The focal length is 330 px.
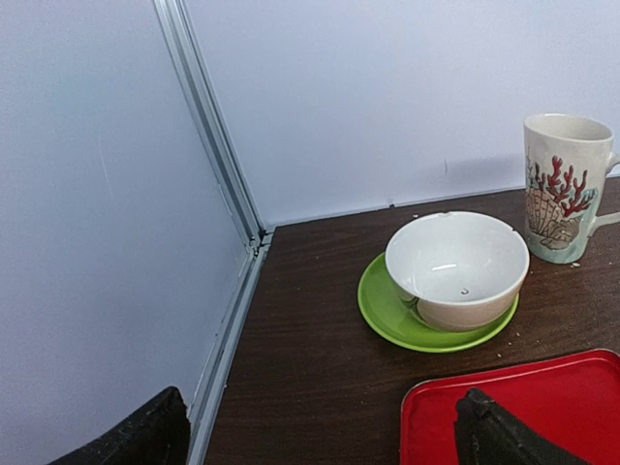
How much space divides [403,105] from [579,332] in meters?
0.34

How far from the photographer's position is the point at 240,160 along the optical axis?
0.47m

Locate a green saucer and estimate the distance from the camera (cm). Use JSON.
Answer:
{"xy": [387, 310], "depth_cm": 28.5}

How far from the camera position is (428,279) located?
0.936ft

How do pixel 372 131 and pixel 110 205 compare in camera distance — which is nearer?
pixel 110 205

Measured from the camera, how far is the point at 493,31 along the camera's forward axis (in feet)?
1.07

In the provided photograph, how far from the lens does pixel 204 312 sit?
0.34 metres

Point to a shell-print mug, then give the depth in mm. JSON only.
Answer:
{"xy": [562, 189], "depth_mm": 233}

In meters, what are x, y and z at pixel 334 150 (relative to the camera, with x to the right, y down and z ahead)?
(0.024, -0.129, 0.447)

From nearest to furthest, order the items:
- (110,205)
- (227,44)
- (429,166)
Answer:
(110,205) → (227,44) → (429,166)

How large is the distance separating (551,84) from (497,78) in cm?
9.3

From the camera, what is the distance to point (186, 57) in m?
0.36

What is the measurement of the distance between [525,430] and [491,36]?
17.93 inches

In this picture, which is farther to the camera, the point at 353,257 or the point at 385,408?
the point at 353,257

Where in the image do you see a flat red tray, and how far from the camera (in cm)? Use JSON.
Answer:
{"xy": [542, 397], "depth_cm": 18.0}

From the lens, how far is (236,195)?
1.532 feet

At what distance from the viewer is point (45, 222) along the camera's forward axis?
16.8 centimetres

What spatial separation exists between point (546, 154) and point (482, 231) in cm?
9.3

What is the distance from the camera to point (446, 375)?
0.742 feet

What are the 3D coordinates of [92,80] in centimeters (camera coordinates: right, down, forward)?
(-20.0, -14.3, 21.7)
